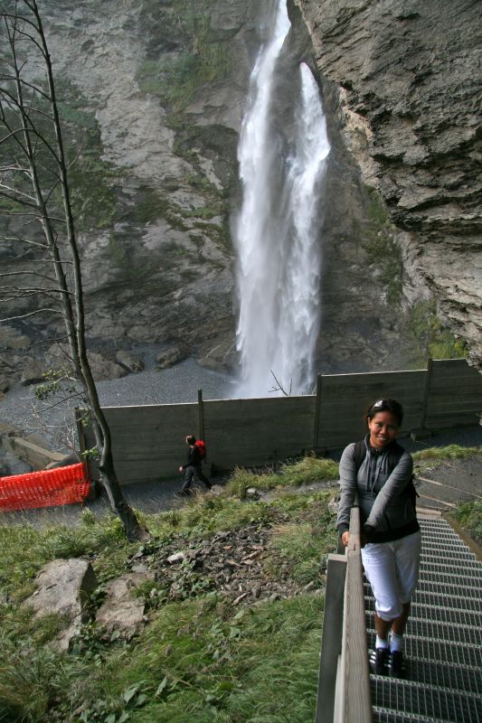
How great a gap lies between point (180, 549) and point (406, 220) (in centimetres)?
464

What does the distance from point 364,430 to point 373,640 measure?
9.63 m

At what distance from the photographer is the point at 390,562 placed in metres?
2.55

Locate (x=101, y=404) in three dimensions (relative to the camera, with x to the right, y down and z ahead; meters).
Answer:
(-5.42, 1.67, 17.66)

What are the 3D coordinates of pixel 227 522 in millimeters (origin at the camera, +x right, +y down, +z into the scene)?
(-192, 2288, 6426)

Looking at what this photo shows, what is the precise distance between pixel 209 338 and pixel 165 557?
61.7 feet

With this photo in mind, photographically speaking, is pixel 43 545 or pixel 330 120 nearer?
pixel 43 545

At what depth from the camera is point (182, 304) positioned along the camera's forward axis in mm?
23391

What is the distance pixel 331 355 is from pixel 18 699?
20.0m

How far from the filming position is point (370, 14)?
4.22 meters

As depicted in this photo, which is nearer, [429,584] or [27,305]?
[429,584]

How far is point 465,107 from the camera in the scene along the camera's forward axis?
12.4ft

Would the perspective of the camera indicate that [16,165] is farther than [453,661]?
Yes

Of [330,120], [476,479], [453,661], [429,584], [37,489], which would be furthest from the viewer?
[330,120]

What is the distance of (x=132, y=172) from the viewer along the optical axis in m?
22.6

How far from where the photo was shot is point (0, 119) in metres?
5.75

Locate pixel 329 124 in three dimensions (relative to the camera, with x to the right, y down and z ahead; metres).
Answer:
(3.97, -10.65, 20.33)

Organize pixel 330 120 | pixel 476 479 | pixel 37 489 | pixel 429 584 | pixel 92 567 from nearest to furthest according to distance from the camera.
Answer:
pixel 429 584 → pixel 92 567 → pixel 476 479 → pixel 37 489 → pixel 330 120

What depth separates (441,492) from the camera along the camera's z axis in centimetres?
776

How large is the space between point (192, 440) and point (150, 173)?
17.2 m

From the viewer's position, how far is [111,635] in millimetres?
3809

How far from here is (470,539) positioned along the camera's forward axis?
205 inches

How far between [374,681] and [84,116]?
86.9 feet
